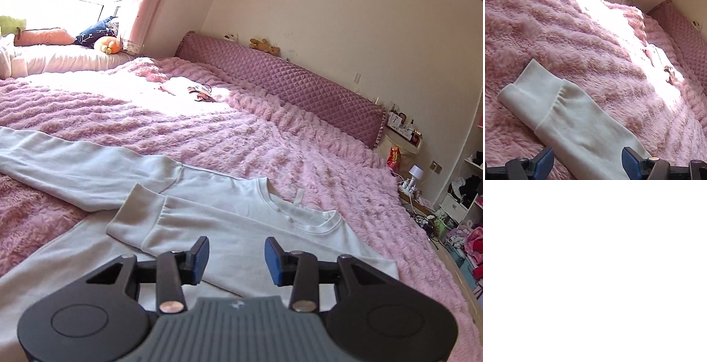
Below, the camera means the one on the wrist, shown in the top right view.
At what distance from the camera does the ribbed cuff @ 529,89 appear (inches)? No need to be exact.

About 9 in.

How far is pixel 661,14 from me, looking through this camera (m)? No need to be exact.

About 1.97 m.

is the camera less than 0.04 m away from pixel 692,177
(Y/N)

N.

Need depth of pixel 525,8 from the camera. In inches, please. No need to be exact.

About 12 in.

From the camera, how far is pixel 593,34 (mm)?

About 558 mm.

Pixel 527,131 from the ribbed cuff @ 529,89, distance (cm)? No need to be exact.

About 6 cm.

